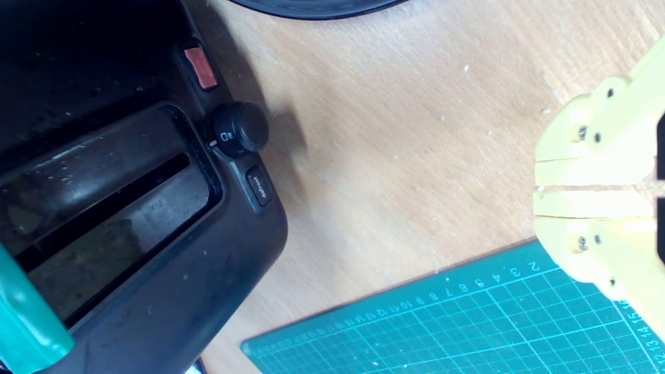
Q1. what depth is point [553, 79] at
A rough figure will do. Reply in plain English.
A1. 220 millimetres, roughly.

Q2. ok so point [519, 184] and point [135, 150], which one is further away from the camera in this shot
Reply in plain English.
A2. Point [519, 184] is the farther one.

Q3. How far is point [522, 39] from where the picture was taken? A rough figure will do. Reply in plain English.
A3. The camera is 216 millimetres from point [522, 39].

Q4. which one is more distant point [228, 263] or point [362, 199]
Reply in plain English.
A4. point [362, 199]

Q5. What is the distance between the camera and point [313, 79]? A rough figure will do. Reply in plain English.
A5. 279 millimetres from the camera.

